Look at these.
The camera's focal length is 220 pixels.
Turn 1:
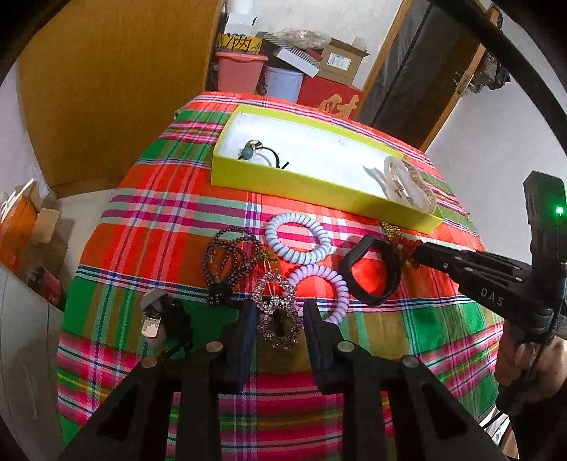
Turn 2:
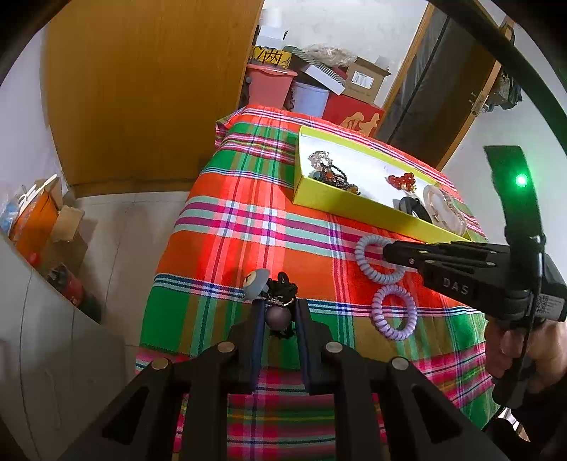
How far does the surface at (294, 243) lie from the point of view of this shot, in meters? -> 0.19
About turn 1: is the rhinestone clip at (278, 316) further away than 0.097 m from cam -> Yes.
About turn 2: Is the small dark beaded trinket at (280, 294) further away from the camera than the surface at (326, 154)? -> No.
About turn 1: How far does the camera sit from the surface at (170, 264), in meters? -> 0.14
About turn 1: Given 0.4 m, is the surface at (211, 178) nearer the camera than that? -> Yes.
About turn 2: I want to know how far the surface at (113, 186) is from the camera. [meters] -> 0.72
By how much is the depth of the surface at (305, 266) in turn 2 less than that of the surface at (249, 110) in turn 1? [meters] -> 0.08
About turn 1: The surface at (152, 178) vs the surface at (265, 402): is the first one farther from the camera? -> Yes.
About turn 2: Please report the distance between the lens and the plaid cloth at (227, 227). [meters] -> 0.18
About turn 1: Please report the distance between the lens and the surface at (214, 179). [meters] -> 0.19
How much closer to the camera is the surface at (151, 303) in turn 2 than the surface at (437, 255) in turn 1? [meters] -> 0.03
